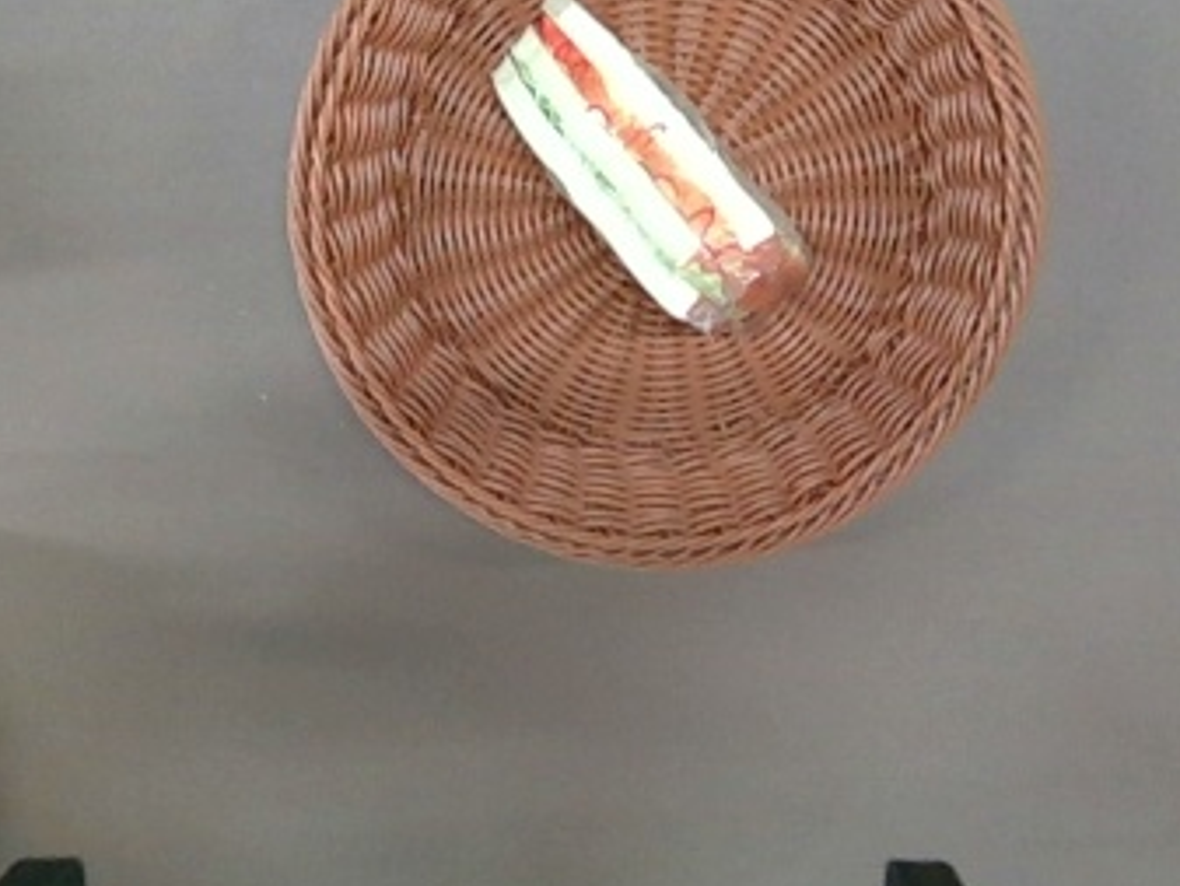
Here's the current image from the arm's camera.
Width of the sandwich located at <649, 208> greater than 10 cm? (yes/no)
No.
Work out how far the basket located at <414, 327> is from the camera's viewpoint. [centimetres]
Close to 57.6 cm.
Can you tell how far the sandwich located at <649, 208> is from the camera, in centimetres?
It's about 47.2 cm away.
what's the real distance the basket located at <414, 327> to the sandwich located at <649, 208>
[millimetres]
144 mm
